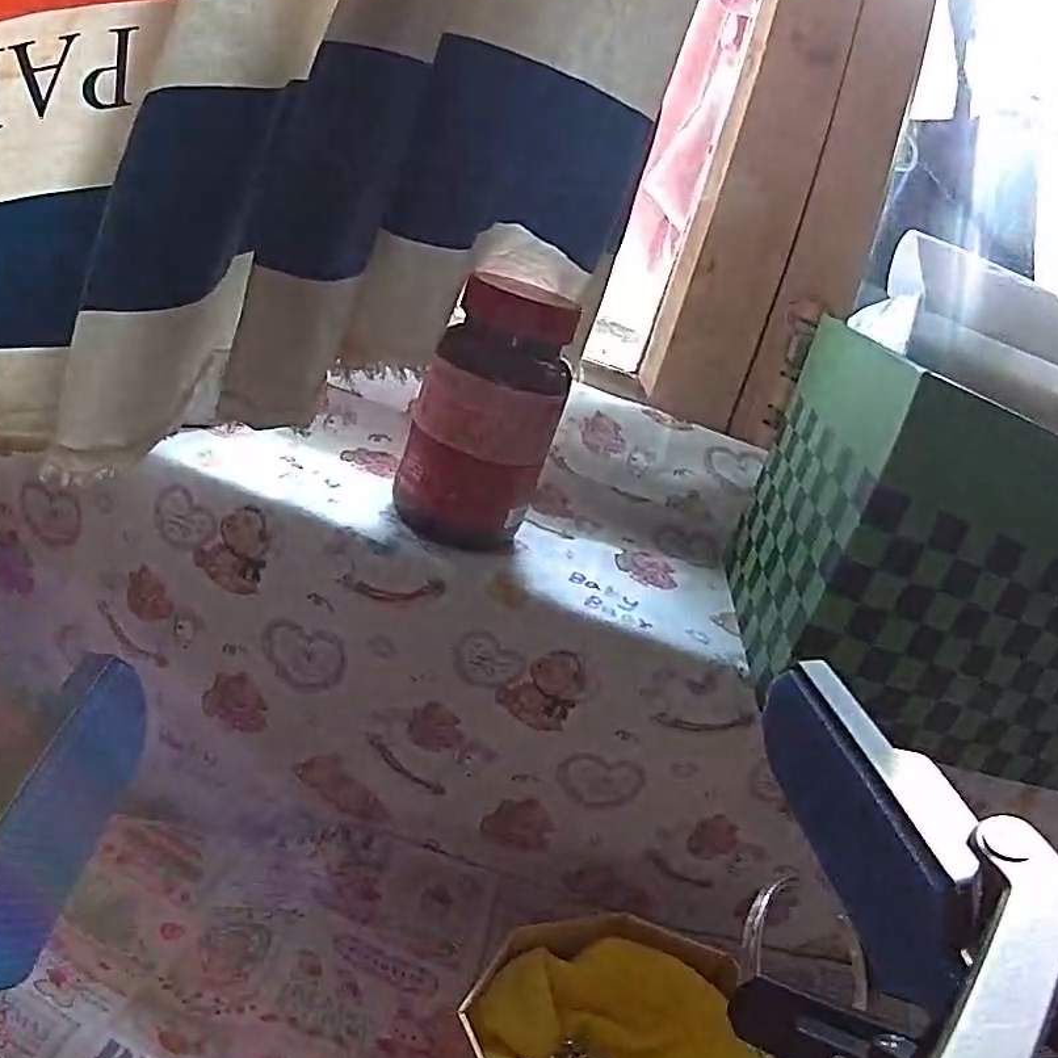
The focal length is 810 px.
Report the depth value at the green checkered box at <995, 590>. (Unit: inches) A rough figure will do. approximately 9in
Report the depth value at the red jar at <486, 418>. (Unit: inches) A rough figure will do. approximately 12in
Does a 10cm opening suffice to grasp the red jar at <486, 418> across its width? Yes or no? yes
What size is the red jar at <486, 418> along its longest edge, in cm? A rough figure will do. approximately 11cm
